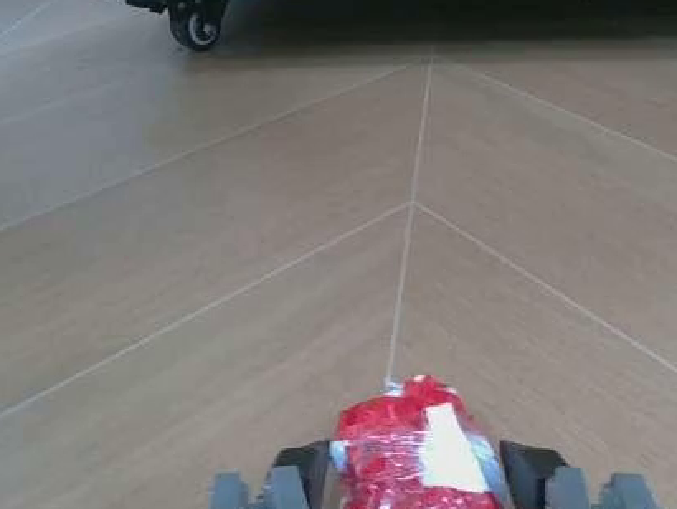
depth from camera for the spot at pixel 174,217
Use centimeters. 37.4 centimeters
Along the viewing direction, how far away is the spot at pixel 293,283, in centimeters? 32.0 centimeters
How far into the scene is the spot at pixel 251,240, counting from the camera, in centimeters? 35.0 centimeters
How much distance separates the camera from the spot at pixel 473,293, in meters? 0.301 meters
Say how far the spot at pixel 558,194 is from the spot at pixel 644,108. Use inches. 4.7 inches
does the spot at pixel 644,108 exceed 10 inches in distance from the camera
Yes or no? yes
